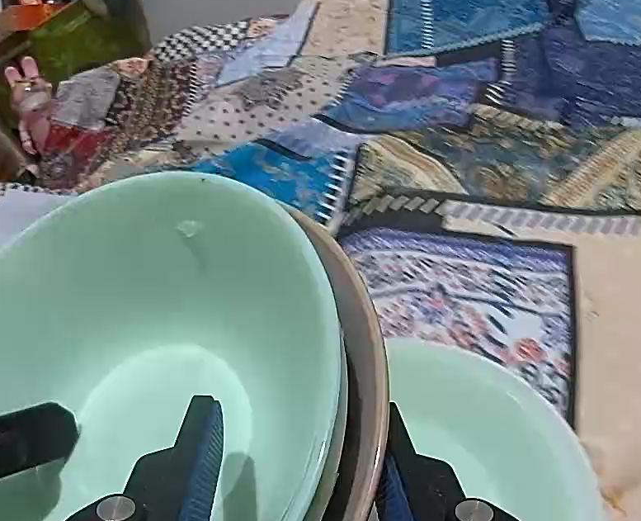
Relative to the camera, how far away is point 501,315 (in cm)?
26.4

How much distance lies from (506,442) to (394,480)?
0.131 metres

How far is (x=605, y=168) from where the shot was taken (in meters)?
0.314

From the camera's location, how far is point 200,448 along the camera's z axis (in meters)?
0.095

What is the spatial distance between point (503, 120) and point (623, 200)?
6.41 inches

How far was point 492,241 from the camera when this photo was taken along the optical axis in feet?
1.010

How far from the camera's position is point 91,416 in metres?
0.155

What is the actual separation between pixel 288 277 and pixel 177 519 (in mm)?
65

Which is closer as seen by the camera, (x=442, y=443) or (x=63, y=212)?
(x=63, y=212)

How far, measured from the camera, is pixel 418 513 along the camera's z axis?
0.256 feet

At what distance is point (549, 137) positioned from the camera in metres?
0.338

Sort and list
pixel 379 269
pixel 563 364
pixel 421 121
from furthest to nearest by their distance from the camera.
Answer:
pixel 421 121 → pixel 379 269 → pixel 563 364

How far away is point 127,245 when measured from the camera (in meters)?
0.155

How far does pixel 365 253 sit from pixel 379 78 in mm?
345

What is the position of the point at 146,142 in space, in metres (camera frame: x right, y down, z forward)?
(-0.326, -0.227, 0.911)

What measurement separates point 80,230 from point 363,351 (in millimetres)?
104

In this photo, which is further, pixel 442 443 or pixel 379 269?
pixel 379 269

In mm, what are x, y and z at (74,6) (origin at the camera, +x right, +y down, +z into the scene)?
(-787, -852, 1388)

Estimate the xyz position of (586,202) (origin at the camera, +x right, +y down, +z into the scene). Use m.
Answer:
(0.181, -0.041, 0.311)

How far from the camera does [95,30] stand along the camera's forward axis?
146.9 centimetres

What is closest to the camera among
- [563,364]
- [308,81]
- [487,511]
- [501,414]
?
[487,511]

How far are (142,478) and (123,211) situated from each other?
3.66 inches

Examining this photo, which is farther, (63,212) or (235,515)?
(63,212)
